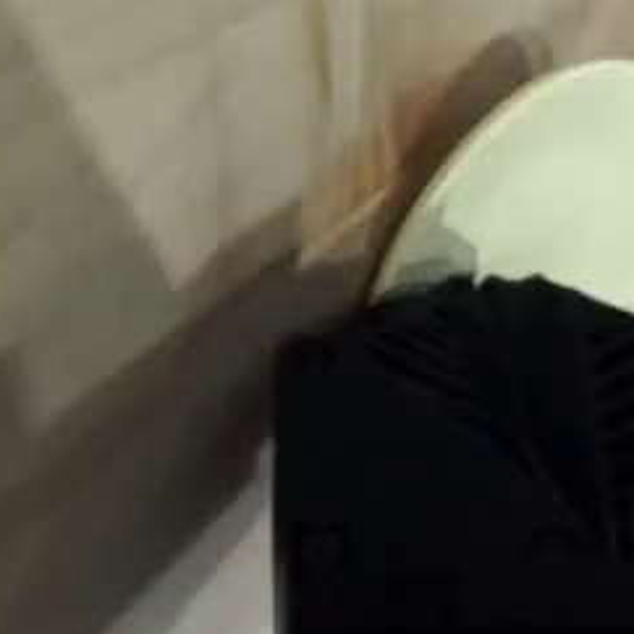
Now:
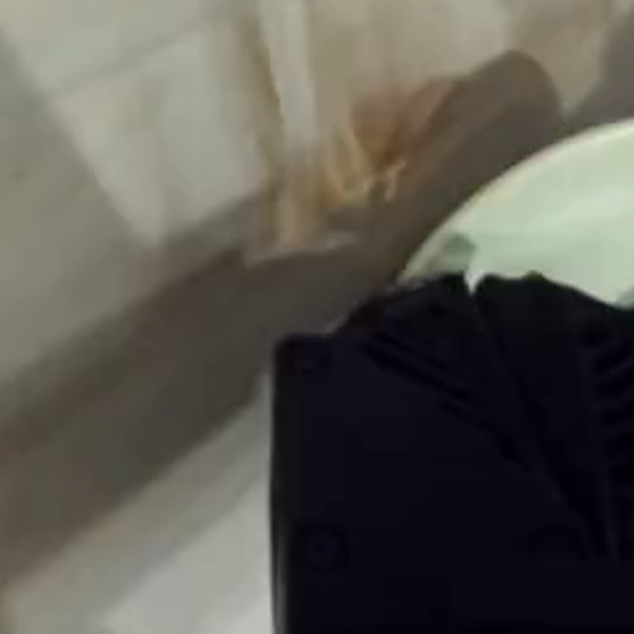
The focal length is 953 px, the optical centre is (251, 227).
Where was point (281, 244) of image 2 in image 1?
[318, 250]
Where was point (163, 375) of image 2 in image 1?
[195, 394]
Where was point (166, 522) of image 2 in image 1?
[181, 554]
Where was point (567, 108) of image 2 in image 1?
hidden
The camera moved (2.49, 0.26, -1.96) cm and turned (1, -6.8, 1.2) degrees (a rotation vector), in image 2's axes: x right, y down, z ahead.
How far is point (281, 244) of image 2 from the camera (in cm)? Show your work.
Same point in image 1: (318, 250)
Lens distortion: small
Without the rotation = (318, 250) rotated by (-1, 6.8, -1.2) degrees = (434, 265)
Disparity in x = 434 - 281 = 153 px
Pixels from centre = 434 - 251 = 183 px
Depth = (focal length × move right - pixels from centre × move ahead) / disparity = (953 × 2.49 - 183 × (-1.96)) / 153 = (2372.97 - (-358.68)) / 153 = 2731.65 / 153 = 17.9 cm
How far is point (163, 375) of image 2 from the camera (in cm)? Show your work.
Same point in image 1: (195, 394)
Lens distortion: small
Without the rotation = (195, 394) rotated by (-1, 6.8, -1.2) degrees = (312, 411)
Disparity in x = 312 - 163 = 149 px
Pixels from centre = 312 - 251 = 61 px
Depth = (focal length × move right - pixels from centre × move ahead) / disparity = (953 × 2.49 - 61 × (-1.96)) / 149 = (2372.97 - (-119.56)) / 149 = 2492.53 / 149 = 16.7 cm
